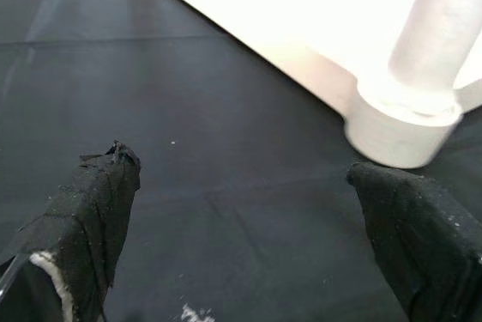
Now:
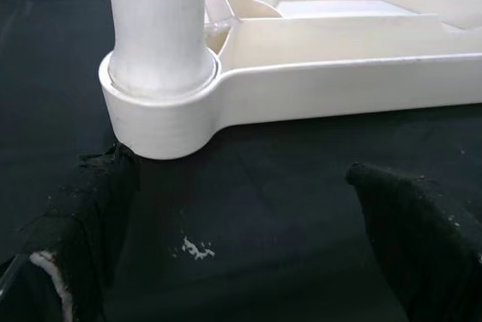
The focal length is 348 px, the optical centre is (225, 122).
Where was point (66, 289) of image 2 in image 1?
on the gripper
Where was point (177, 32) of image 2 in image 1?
moved
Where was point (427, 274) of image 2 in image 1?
on the gripper
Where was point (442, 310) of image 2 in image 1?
on the gripper
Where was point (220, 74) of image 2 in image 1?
moved
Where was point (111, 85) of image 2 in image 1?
moved
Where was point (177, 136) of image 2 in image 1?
moved
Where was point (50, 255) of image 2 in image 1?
on the gripper
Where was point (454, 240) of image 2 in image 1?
on the gripper
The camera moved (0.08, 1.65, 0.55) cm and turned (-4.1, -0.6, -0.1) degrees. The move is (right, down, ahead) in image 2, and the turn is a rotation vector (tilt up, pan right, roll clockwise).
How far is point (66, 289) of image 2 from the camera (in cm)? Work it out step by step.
Same point in image 1: it moves with the camera, so can't triangulate
Estimated depth: about 6.0 cm
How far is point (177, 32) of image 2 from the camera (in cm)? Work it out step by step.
Same point in image 1: it moved, so can't triangulate
Estimated depth: about 13.6 cm
